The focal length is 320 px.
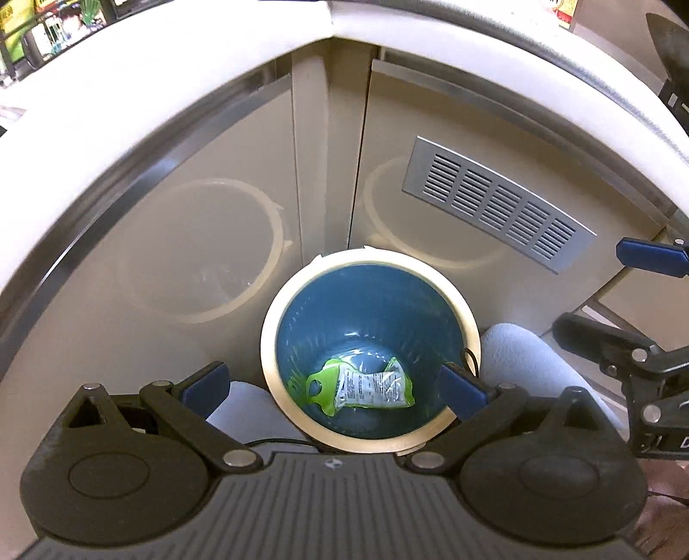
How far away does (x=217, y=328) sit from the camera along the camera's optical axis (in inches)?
13.44

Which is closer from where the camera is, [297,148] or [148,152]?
[148,152]

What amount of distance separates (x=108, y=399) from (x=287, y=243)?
0.351 m

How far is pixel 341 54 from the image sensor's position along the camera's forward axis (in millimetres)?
267

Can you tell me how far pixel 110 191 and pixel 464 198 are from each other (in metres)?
0.341

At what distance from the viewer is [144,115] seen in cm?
13.2

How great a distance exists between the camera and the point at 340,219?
48.3cm

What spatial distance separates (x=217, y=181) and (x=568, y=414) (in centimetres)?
26.1

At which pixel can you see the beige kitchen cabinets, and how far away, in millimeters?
[207,181], 222 millimeters

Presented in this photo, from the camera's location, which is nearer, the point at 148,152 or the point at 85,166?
the point at 85,166

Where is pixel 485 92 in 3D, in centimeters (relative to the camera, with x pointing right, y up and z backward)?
(13.4, 17.7, -22.8)

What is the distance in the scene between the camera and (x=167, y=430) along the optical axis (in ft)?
0.233

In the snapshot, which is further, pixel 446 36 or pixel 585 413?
pixel 446 36

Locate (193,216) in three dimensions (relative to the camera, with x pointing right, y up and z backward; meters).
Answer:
(-0.112, 0.055, -0.227)

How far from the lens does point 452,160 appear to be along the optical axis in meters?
0.308

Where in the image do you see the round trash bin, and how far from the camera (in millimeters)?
[282,310], 418 millimeters

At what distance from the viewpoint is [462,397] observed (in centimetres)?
10.9

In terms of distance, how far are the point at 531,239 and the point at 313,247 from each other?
32.1 centimetres

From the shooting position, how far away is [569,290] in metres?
0.339
